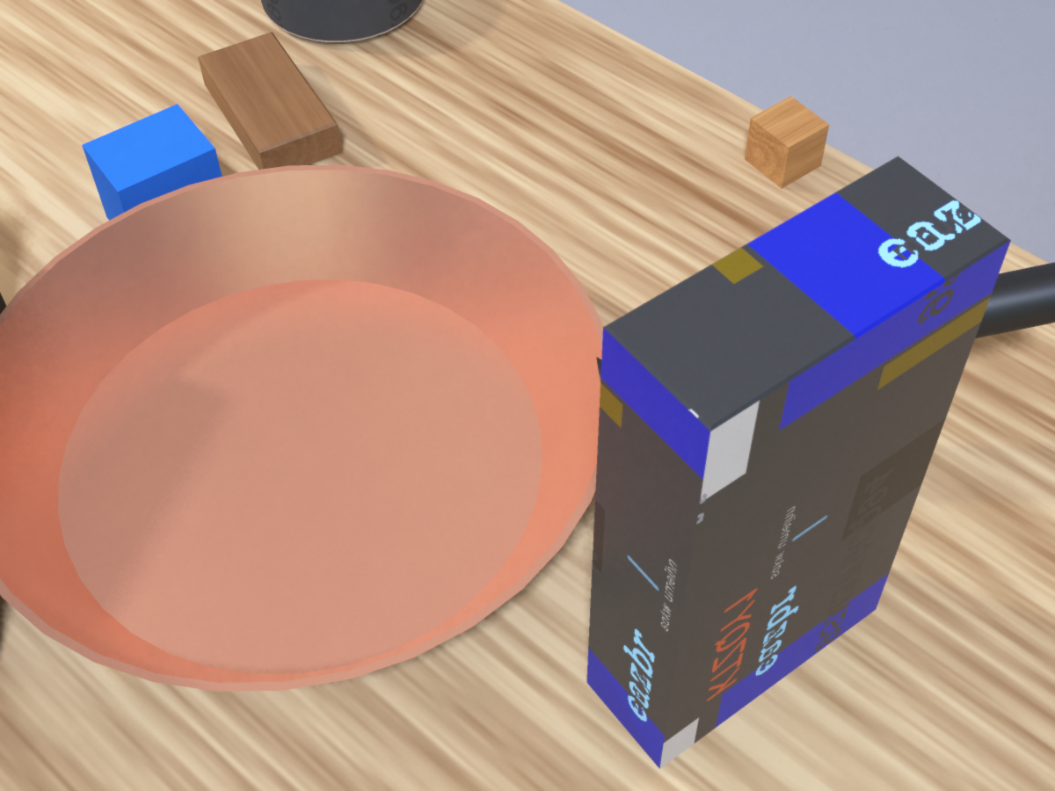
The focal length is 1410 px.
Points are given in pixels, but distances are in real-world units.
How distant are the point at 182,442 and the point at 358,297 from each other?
0.323 ft

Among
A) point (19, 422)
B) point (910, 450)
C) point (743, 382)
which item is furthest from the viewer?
point (19, 422)

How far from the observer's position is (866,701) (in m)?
0.48

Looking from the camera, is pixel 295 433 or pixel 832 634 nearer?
pixel 832 634

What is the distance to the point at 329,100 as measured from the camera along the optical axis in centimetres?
68.0

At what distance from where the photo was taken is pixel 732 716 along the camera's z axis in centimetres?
48.0

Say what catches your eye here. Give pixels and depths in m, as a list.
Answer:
- box (773,446): 0.348 m
- block (270,104): 0.650 m

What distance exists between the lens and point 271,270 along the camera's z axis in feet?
1.96

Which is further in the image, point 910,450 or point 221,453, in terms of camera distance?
point 221,453

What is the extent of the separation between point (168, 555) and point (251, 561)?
3.1cm

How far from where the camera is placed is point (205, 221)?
584mm

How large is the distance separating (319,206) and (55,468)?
15.1 cm

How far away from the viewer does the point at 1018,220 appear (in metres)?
1.57

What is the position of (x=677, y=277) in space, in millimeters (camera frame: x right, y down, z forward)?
(64, -51, 606)

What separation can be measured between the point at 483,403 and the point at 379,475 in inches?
2.05

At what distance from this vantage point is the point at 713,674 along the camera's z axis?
17.20 inches

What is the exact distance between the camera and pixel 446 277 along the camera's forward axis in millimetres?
587

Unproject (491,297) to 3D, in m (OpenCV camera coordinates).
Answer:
(-0.015, -0.040, 0.576)
